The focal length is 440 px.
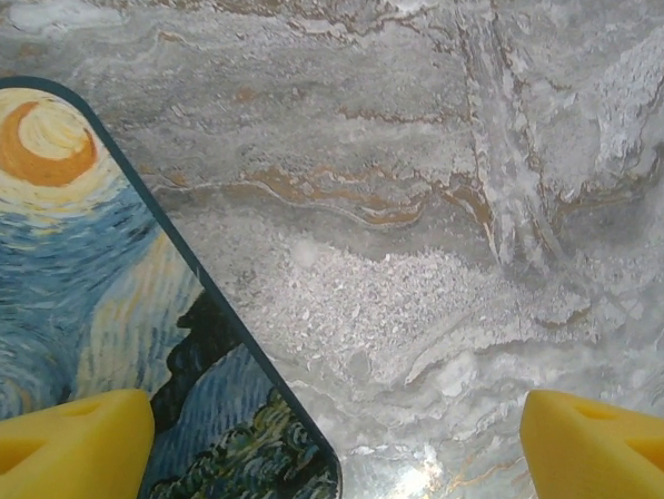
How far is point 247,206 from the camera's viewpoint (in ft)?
0.609

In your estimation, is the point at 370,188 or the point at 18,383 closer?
the point at 18,383

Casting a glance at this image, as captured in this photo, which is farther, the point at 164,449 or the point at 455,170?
the point at 455,170

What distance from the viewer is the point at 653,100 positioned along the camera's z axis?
28.4 cm

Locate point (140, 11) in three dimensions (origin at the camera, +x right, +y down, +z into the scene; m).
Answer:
(-0.081, -0.101, 0.184)

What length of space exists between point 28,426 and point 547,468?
0.095 metres

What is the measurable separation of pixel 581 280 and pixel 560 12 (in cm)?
16.6

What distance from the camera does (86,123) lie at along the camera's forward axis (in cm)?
9.9

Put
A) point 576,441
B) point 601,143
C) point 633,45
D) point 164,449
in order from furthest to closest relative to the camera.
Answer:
point 633,45 → point 601,143 → point 164,449 → point 576,441

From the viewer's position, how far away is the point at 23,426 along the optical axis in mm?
73

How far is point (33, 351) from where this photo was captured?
3.52 inches

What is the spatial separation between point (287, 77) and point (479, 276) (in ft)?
0.438

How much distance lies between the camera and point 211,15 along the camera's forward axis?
0.636ft

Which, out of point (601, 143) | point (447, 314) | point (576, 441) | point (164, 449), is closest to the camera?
point (576, 441)

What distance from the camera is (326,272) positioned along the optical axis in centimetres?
19.3

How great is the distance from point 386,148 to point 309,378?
11.3cm

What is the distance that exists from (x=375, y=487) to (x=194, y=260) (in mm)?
138

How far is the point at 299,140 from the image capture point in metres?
0.198

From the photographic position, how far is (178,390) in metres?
0.097

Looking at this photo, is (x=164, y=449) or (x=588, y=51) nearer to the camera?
(x=164, y=449)

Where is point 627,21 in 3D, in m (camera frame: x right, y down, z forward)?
(0.196, -0.151, 0.288)

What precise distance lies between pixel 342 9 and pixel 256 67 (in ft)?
0.189

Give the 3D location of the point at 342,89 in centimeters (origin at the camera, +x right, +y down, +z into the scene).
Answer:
(0.5, -7.7, 21.0)
